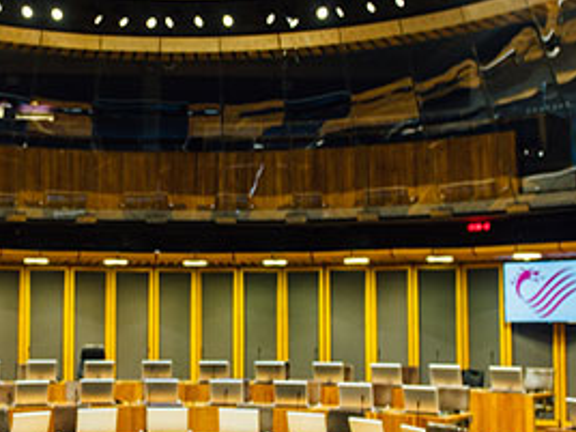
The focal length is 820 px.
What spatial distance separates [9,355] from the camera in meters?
14.0

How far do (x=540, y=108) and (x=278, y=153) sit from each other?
13.8ft

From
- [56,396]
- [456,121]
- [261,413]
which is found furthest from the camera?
[456,121]

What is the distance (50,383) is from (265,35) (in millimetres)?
6423

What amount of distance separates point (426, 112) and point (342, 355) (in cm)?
440

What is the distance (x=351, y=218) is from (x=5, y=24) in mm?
6127

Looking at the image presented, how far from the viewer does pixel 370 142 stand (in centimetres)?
1448

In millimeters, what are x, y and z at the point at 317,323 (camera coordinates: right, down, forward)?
(475, 1927, 14858)

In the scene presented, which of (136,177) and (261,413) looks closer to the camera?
(261,413)

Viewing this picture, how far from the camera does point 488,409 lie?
11196 mm

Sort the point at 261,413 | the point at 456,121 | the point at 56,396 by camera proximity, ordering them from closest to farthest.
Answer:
1. the point at 261,413
2. the point at 56,396
3. the point at 456,121

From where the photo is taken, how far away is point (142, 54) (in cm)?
1366

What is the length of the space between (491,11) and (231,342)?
6960 mm

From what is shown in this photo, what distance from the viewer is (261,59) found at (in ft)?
46.8

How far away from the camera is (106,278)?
1464 cm

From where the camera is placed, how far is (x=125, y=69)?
1445cm

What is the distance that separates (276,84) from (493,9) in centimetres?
409

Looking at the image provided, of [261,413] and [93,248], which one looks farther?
[93,248]

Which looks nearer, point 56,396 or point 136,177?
point 56,396

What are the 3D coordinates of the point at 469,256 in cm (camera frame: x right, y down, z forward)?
(275, 65, 1329)

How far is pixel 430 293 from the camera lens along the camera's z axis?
14.4 metres

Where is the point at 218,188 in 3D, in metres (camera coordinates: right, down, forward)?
(-1.26, -0.49, 14.51)

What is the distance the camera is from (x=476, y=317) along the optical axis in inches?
553
